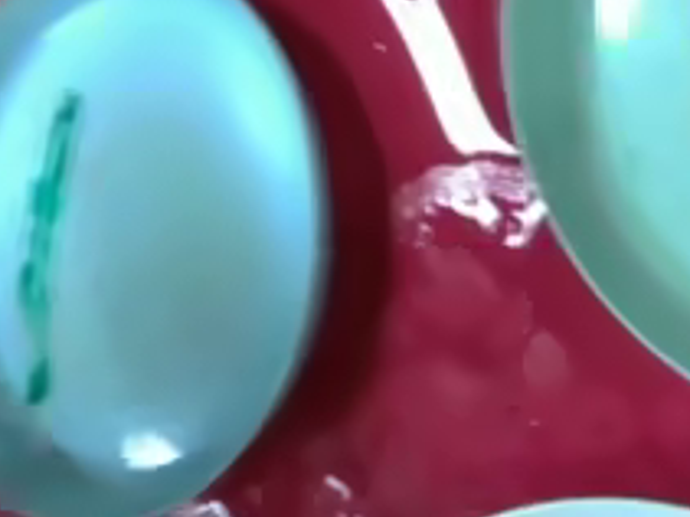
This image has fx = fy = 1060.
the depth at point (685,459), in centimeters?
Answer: The depth is 25.7 centimeters.
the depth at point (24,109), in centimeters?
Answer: The depth is 38.3 centimeters.
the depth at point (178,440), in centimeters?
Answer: The depth is 34.1 centimeters.
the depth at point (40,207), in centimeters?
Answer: The depth is 37.9 centimeters.
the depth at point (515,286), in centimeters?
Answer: The depth is 28.1 centimeters.
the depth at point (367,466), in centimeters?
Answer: The depth is 30.5 centimeters.
